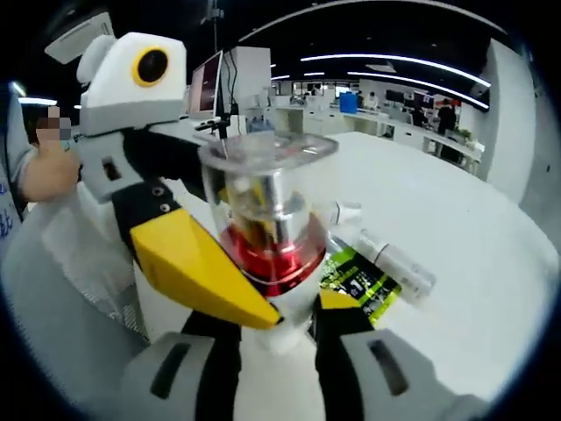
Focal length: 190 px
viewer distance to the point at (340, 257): 22 centimetres
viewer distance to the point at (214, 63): 44 centimetres
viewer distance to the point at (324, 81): 469 centimetres
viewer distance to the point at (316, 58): 394 centimetres
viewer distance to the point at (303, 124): 275 centimetres
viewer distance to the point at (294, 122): 348 centimetres
